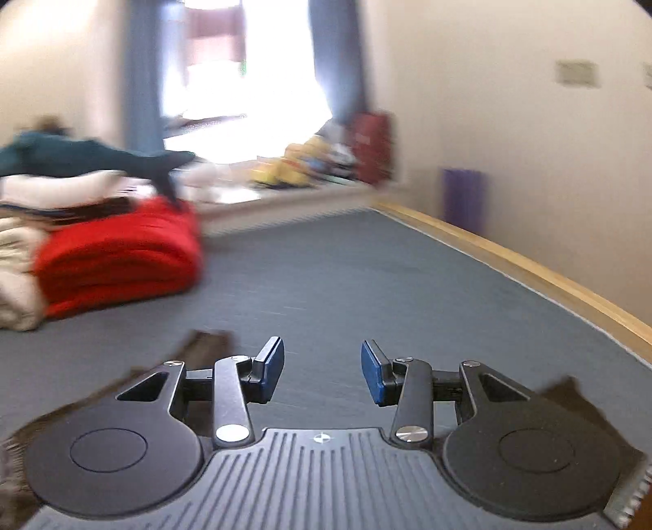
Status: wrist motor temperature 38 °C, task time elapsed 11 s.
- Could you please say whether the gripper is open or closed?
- It is open.
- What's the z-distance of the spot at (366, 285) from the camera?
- The depth of the spot at (366, 285) is 30.3 in.
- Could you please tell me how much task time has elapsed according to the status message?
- 11 s
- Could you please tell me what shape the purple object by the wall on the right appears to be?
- It looks like an upright cylinder.
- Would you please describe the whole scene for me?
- A two-fingered gripper is in the foreground, facing a grey-blue surface with wooden trim along its right side. Folded fabrics, including a bright red one, are stacked on the left with a teal animal-shaped item on top. In the background, a bright window with blue curtains has a sill holding assorted colourful items.
